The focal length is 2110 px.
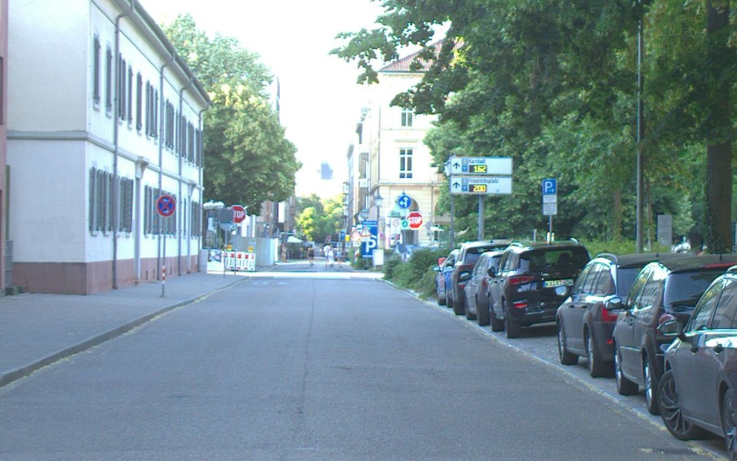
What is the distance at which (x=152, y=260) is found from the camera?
6652 centimetres

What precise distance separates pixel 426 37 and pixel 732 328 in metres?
19.2

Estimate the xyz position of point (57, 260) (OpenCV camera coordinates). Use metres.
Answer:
(-7.88, 0.75, 53.41)

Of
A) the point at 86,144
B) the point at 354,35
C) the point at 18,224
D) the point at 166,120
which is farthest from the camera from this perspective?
the point at 166,120

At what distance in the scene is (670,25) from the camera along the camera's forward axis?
44255 millimetres

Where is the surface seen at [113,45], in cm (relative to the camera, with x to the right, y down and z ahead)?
(-661, -475, 5478)

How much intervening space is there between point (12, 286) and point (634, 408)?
94.4 feet

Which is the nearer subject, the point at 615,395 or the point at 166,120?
the point at 615,395

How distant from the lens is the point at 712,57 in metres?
38.0

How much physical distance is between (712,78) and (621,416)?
18.6 m

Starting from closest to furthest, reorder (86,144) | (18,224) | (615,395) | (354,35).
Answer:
1. (615,395)
2. (354,35)
3. (18,224)
4. (86,144)

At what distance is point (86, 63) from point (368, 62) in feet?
64.5

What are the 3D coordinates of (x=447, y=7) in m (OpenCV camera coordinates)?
(1.21, -3.40, 32.48)

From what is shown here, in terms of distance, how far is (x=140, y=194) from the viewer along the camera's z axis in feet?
206

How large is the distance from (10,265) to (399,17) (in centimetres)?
1592

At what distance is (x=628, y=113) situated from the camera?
40831 millimetres

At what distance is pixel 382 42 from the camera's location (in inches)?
1377

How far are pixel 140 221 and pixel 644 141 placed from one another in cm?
2141

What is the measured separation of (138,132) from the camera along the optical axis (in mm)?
62145

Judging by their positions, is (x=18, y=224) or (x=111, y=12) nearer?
(x=18, y=224)

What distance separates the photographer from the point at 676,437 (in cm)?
1814

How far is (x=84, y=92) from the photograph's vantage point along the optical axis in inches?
2107

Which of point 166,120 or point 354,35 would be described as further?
point 166,120
